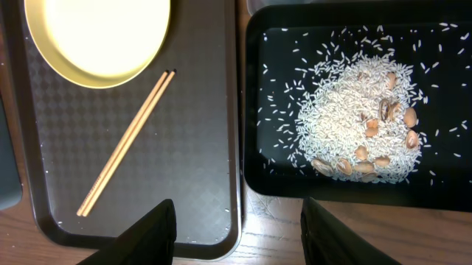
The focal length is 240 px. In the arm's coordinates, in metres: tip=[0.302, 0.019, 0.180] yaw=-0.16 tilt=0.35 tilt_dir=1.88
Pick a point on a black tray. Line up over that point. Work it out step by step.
Black tray: pixel (179, 166)
Going straight down, the gripper lands at: (260, 142)
Error right in the image ≈ -0.102 m
Error up in the image ≈ -0.035 m
Image right, in the arm's axes = (cos(yaw), sin(yaw)) = (cos(-0.16), sin(-0.16)) = (0.987, -0.159)
Image up, in the arm's axes = (-sin(yaw), cos(yaw)) = (0.159, 0.987)
Move = error right × image right + error up × image up = -0.102 × (0.987, -0.159) + (-0.035) × (0.159, 0.987) = (-0.106, -0.018) m
Goal = tip + move = (0.302, 0.019) + (-0.106, -0.018) = (0.196, 0.001) m
Distance to move = √((-0.106)² + (-0.018)²) = 0.108 m
Lined up before moving (within 0.02 m)? 0.108 ≥ 0.02, so no
